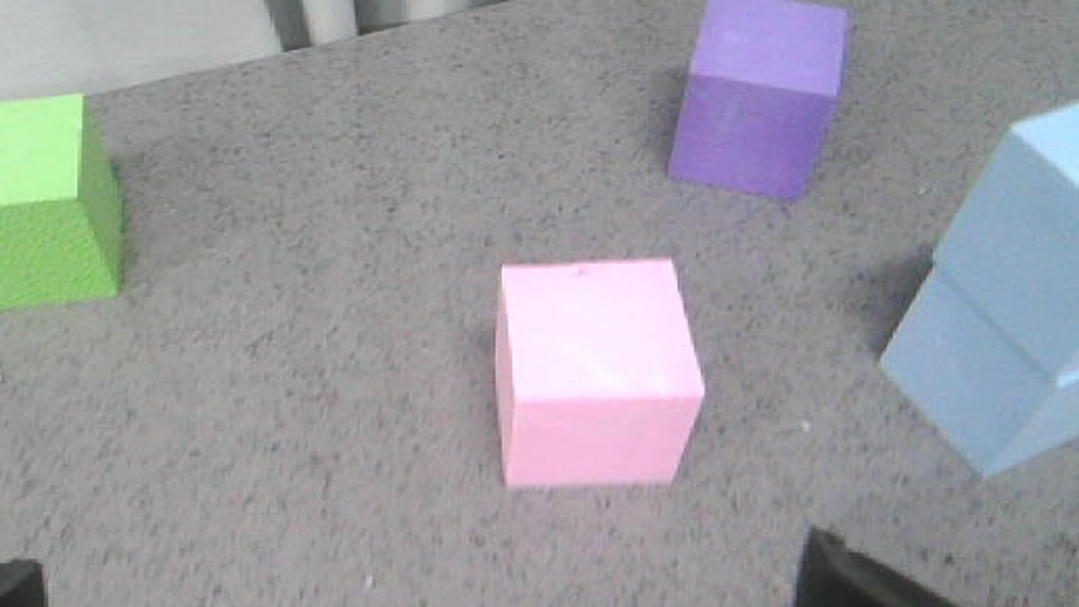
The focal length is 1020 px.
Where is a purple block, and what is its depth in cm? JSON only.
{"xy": [768, 65], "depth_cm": 42.5}
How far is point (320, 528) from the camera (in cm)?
37.5
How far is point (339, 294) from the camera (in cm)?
44.0
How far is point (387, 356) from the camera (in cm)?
41.9
